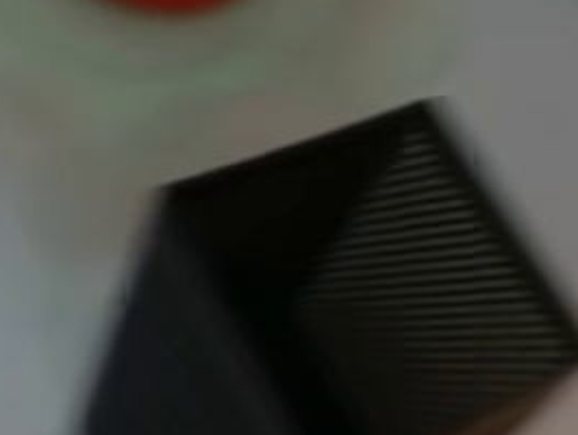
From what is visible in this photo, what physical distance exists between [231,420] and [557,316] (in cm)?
7.2

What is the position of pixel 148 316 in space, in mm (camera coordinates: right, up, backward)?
(-29, -21, -274)

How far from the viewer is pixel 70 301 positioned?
36.6cm

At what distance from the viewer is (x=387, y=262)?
0.308 meters

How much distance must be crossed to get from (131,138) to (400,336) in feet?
0.409

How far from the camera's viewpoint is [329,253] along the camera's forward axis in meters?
0.327

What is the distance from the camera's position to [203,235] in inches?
11.20

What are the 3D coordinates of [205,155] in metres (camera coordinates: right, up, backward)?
(-0.025, 0.019, -0.403)

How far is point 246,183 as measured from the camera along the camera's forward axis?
27.5 centimetres

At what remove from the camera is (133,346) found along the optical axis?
287mm

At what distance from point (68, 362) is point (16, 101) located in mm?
87

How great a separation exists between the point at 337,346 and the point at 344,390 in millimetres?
13

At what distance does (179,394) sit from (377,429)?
3.29 inches

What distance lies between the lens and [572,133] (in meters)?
0.450

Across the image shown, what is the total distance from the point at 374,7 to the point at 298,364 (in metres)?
0.146

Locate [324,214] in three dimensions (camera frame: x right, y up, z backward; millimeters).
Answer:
(8, 1, -307)

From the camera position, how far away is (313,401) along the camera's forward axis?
355 mm

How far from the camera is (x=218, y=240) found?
29.2cm
